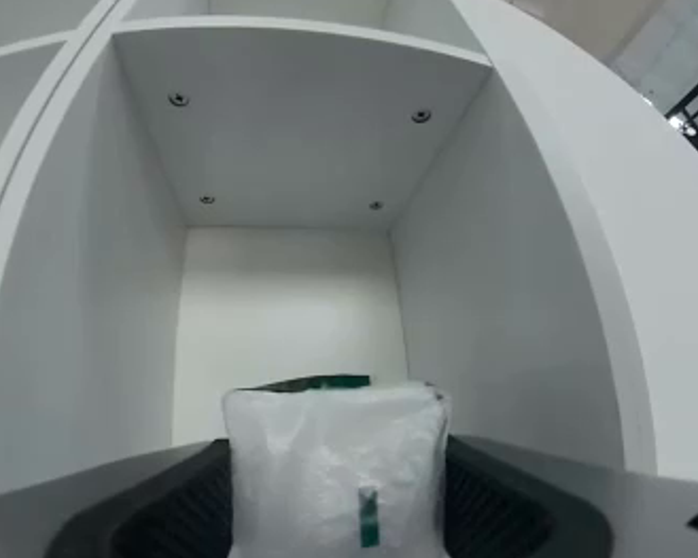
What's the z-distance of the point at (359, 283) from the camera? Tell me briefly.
Close to 37.9 cm.
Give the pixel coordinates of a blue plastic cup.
The camera can't see the blue plastic cup from here.
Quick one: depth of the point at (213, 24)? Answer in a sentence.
I'd estimate 15.4 cm.
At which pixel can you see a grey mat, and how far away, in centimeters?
I can't answer that: there isn't a grey mat in the photo.
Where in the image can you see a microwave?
I can't spot any microwave.
